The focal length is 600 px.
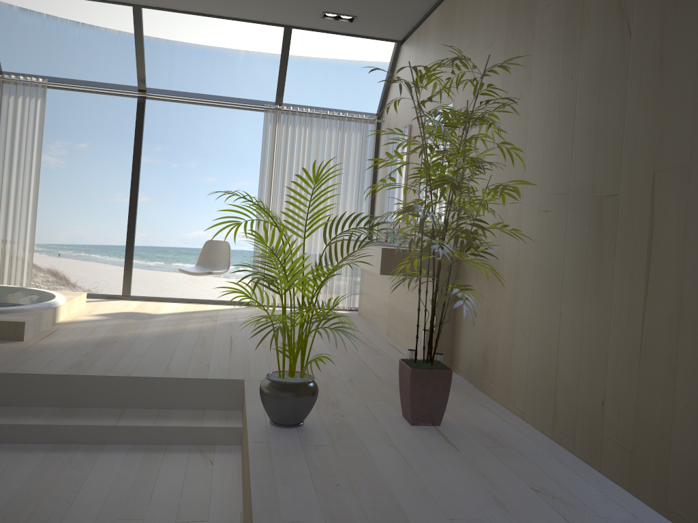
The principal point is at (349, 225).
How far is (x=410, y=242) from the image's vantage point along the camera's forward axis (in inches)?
110

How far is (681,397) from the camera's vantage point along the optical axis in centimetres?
197

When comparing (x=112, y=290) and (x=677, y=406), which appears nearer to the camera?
(x=677, y=406)

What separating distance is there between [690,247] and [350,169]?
4614 mm

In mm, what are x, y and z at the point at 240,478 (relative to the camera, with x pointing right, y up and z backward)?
(-482, -1122, -2673)

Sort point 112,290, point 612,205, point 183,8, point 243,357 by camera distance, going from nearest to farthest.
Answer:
1. point 612,205
2. point 243,357
3. point 183,8
4. point 112,290

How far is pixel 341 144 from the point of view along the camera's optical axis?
6.40 metres

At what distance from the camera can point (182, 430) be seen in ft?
9.88

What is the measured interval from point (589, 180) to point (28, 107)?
17.5ft

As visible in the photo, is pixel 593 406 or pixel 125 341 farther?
pixel 125 341

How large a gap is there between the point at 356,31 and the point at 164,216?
1149cm

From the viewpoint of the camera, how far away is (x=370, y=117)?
6453 millimetres

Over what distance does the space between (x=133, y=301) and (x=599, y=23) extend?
4975mm

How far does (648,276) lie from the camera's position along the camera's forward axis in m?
2.17

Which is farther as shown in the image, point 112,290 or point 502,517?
point 112,290

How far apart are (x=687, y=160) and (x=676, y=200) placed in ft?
0.46

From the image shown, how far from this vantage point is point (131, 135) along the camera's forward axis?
1565 centimetres

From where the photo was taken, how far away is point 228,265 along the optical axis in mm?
5826

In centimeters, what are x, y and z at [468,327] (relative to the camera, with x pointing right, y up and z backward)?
(74, -64, -375)

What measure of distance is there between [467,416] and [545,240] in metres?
0.95

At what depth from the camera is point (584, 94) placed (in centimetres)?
267

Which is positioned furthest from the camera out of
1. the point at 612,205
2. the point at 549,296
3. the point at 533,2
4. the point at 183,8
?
the point at 183,8

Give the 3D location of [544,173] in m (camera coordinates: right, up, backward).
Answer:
(0.96, 0.26, -2.97)
